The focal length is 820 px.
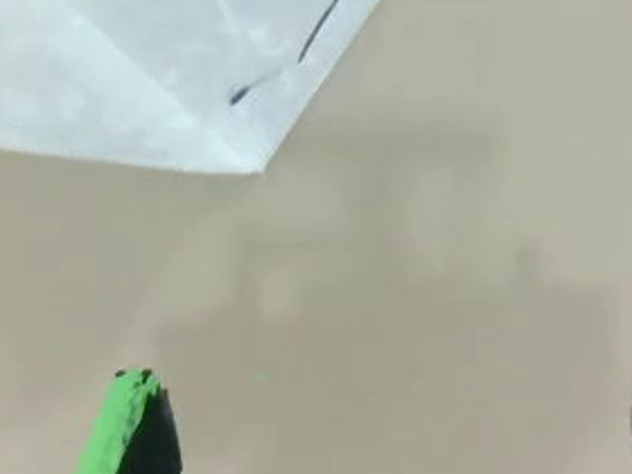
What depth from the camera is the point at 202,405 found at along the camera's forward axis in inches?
11.77

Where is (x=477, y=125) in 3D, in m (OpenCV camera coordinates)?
(0.059, -0.040, 0.292)

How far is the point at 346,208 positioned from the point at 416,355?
0.058 meters

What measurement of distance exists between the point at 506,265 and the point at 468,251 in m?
0.015

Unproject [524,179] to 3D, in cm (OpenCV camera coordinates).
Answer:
(7.5, -2.0, 29.0)

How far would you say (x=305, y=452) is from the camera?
0.966 feet

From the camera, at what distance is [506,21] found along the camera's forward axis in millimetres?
292

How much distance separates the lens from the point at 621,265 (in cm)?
28.5

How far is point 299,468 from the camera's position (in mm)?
295

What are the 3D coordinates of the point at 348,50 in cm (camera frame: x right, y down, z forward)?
(1.2, -6.9, 29.9)

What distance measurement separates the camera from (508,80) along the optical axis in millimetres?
292

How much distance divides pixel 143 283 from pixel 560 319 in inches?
6.05

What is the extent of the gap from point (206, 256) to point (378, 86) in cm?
8.8

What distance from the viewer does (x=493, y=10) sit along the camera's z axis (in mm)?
293

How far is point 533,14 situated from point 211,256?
15.0 centimetres

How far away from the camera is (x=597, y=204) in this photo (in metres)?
0.287

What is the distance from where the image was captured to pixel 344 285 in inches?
11.63

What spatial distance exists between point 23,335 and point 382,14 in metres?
0.185
